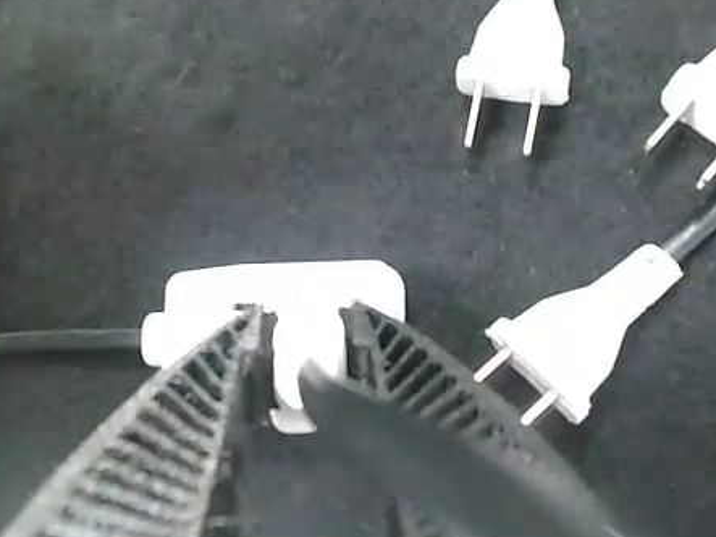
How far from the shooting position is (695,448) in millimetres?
148

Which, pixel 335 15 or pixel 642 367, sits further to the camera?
pixel 335 15

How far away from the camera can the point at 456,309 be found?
160mm

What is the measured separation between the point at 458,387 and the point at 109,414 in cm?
9.8

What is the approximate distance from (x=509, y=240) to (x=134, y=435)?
0.305 ft

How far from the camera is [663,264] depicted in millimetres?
152

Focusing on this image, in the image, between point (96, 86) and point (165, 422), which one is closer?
point (165, 422)

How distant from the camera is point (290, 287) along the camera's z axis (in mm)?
137

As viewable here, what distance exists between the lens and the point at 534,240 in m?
0.159

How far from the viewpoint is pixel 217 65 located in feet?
0.584

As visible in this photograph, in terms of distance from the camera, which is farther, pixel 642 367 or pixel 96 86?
pixel 96 86

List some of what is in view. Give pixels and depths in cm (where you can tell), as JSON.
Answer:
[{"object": "white plug", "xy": [288, 390], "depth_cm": 11.8}, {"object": "white outlet socket", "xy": [275, 308]}]

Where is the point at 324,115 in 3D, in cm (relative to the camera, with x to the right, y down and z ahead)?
(-0.8, -3.6, 17.1)

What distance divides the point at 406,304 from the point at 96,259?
0.249 ft

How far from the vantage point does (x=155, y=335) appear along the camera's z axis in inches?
5.28

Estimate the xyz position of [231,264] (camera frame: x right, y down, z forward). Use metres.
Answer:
(-0.029, -0.001, 0.171)

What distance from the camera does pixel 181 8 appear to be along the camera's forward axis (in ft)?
0.597

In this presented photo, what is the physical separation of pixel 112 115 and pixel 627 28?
0.124 meters
